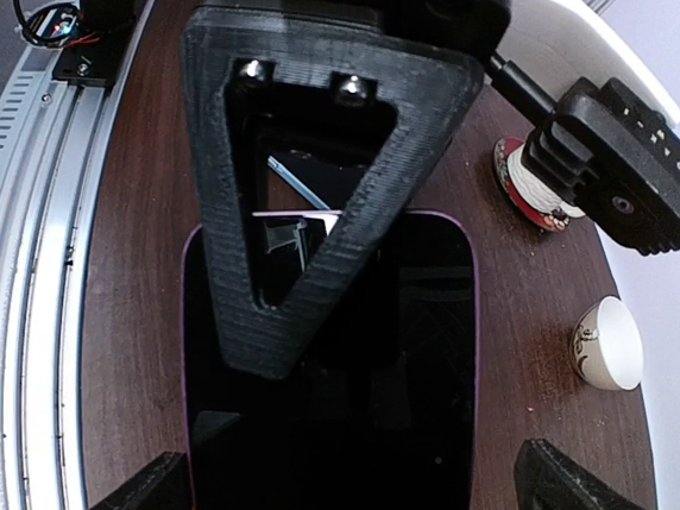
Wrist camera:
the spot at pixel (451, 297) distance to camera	8.7 cm.
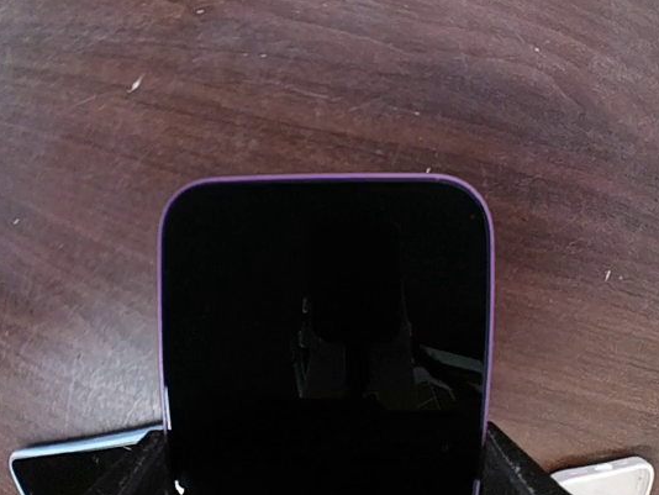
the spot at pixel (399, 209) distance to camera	8.8 cm.
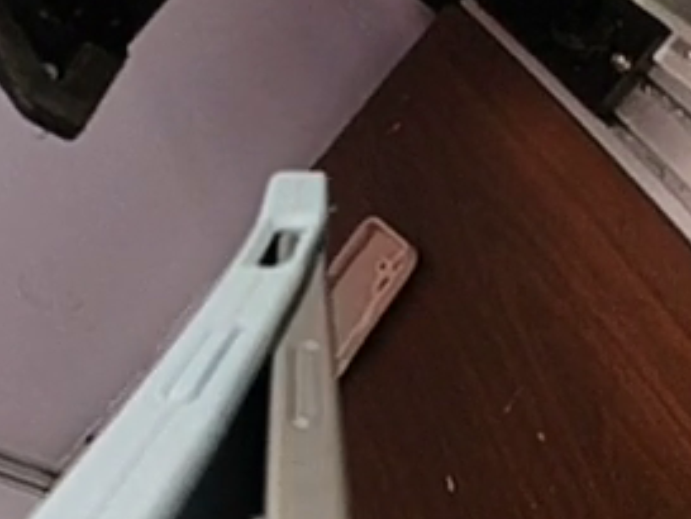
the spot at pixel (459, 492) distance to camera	45.2 cm.
